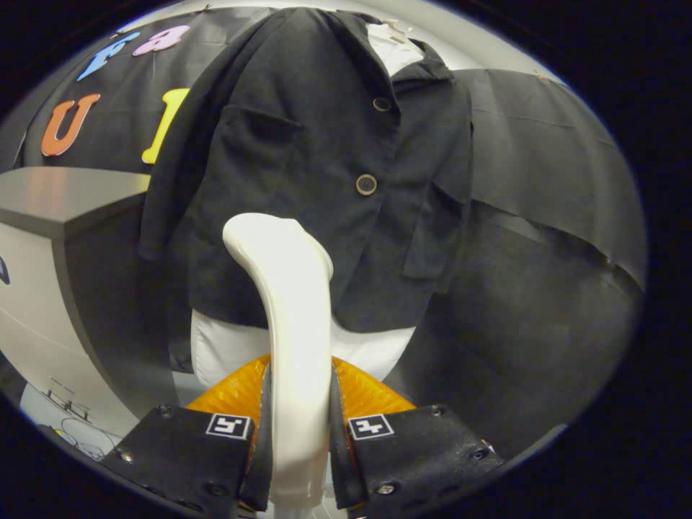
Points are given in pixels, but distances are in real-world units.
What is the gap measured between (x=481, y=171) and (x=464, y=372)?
64.9 cm

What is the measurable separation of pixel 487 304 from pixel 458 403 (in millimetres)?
352

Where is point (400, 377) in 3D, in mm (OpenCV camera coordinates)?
(213, 474, 712)

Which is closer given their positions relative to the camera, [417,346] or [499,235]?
[499,235]

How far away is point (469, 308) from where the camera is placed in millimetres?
565

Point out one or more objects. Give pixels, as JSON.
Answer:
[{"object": "dark jacket", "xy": [314, 166]}, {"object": "grey cabinet", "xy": [47, 238]}, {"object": "white garment steamer", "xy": [289, 324]}]

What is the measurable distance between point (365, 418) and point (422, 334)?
27.43 inches

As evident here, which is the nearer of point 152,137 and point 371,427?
point 371,427

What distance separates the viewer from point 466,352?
539 mm

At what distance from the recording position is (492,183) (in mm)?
507

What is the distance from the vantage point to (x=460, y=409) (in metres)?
0.482

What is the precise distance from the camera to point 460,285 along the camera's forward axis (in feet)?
1.969

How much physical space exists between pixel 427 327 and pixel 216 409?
70.9 cm

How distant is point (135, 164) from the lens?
424 mm

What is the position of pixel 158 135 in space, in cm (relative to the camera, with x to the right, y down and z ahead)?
(-52.6, -44.0, 41.2)

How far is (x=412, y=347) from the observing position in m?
0.704

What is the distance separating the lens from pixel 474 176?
551mm
